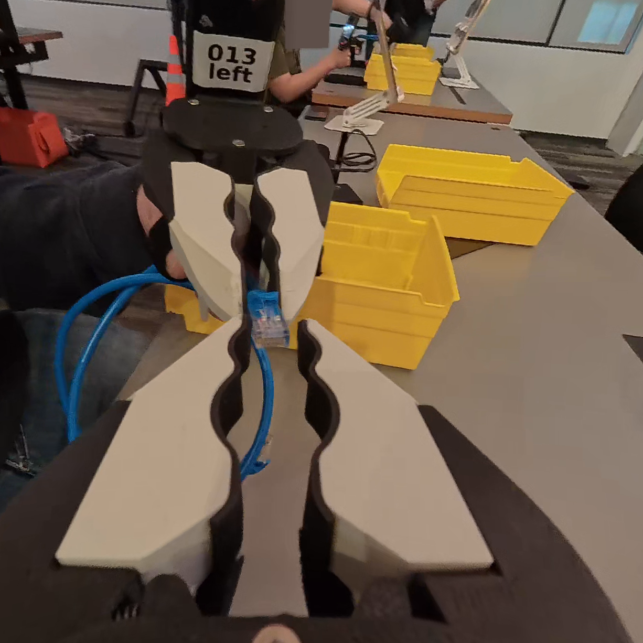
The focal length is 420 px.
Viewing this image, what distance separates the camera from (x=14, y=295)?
0.342 m

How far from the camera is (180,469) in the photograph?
0.239ft

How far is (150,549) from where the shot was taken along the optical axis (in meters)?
0.058

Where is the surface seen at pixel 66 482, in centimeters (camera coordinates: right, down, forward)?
(-4.6, 2.9, 6.8)

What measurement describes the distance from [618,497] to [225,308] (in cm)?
39.8

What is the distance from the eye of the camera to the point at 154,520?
6.3 centimetres

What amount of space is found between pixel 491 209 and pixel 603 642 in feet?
2.640

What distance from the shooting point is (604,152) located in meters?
4.644

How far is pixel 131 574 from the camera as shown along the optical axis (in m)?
0.056

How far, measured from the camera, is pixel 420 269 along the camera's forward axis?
22.41 inches

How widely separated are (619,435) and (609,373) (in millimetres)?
108

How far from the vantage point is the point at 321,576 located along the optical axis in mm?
280

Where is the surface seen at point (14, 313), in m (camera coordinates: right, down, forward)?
(-0.344, -0.006, 0.434)

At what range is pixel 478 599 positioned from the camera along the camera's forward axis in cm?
5.8

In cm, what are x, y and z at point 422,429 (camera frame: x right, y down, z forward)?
(2.0, 2.4, 8.9)
